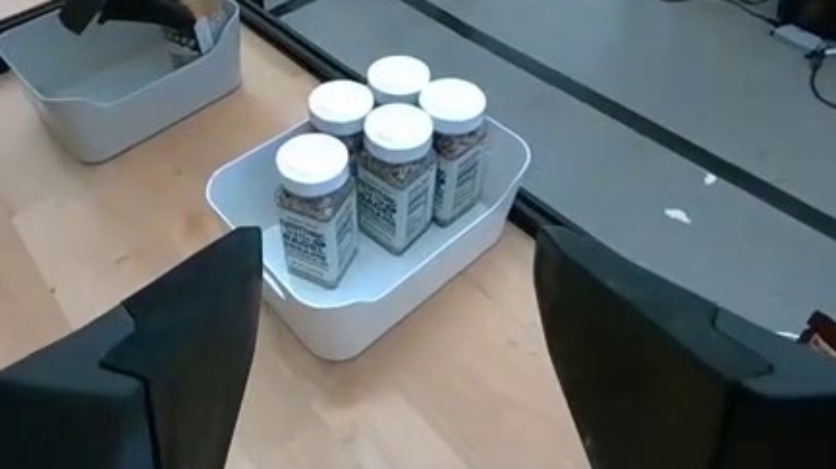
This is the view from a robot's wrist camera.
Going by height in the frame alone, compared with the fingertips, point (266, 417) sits lower.
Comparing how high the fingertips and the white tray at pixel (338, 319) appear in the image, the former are higher.
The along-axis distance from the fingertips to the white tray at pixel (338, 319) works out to 207 millimetres.
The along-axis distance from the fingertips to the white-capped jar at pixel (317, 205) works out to 254 millimetres.
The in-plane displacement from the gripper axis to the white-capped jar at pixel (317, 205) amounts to 25 millimetres to the left and 117 millimetres down.
